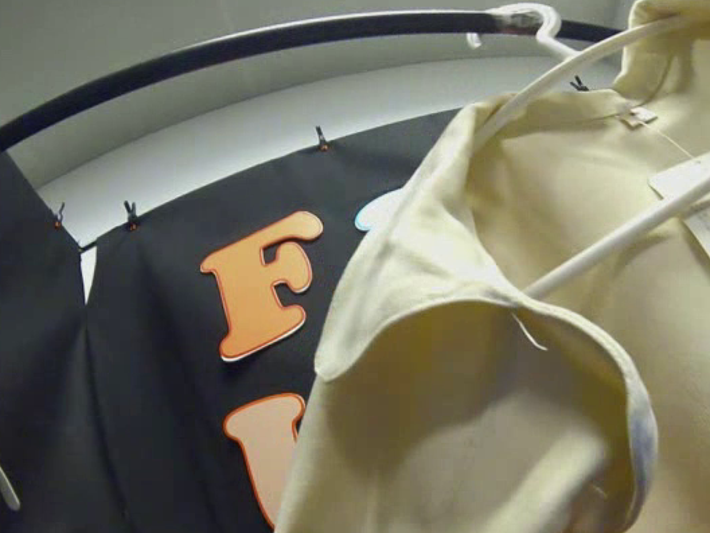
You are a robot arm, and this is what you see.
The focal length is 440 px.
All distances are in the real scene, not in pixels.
1. what is distance between pixel (109, 84) and pixel (223, 50)
Roughly is fine.
6 cm
2. I'd like to know which is nearer the camera: the black rail @ (195, 65) or pixel (558, 347).
pixel (558, 347)
3. Need depth of pixel (463, 143) from the camera. Roughly is fine.
18 cm
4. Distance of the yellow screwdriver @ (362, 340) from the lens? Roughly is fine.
The camera can't see the yellow screwdriver from here.
